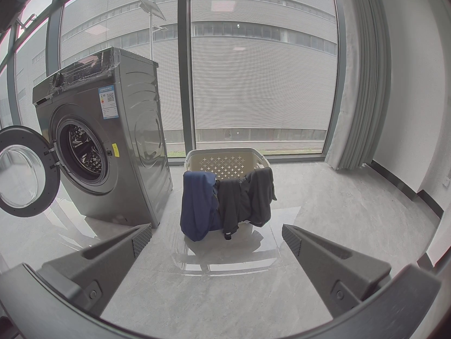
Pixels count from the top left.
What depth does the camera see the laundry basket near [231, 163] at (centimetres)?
81.0 cm
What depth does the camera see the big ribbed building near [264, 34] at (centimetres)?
89.4 cm
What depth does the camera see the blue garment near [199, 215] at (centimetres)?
56.3 cm
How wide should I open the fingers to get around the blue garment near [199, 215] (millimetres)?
152 mm
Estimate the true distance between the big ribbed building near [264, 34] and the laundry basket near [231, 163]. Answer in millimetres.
1083 mm
